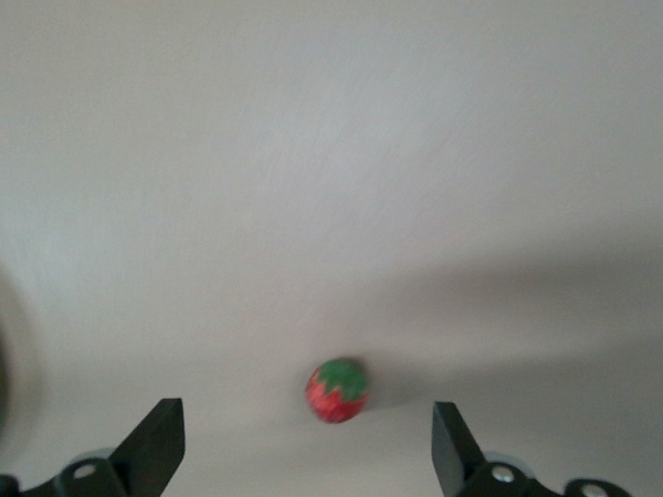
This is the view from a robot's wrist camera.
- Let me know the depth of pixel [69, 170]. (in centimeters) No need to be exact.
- 28 centimetres.
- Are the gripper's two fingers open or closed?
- The gripper's fingers are open, with a wide gap between them.
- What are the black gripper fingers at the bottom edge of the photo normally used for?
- They are used for grasping and holding objects.
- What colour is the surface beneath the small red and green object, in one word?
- White
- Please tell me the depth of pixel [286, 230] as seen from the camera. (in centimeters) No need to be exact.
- 24 centimetres.
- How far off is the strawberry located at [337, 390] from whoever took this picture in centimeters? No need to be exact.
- 22 centimetres.
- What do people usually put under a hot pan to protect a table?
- A trivet or heatproof mat
